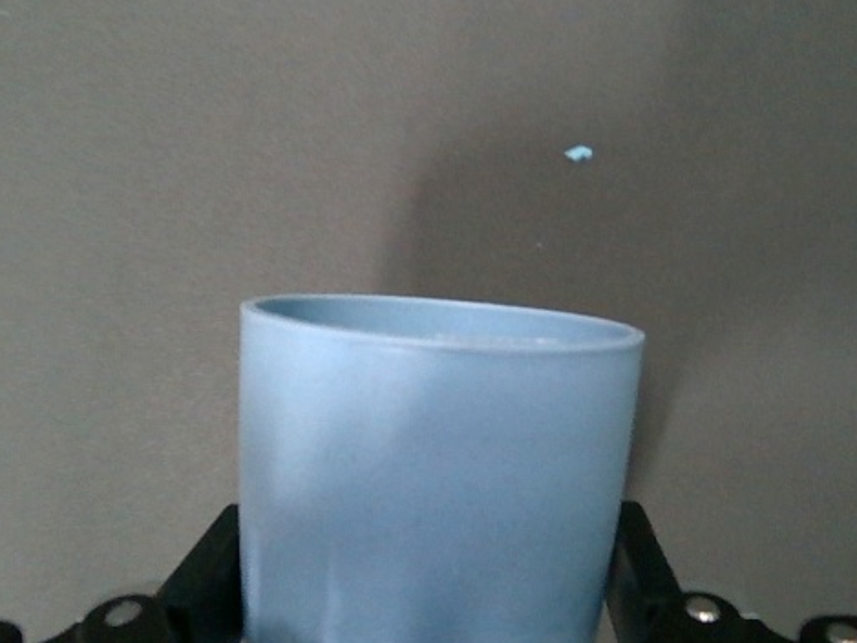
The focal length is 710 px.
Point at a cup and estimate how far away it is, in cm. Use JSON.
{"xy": [437, 442], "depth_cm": 10.1}
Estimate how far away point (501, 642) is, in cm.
10.9
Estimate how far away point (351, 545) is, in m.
0.105
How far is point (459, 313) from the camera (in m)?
0.186
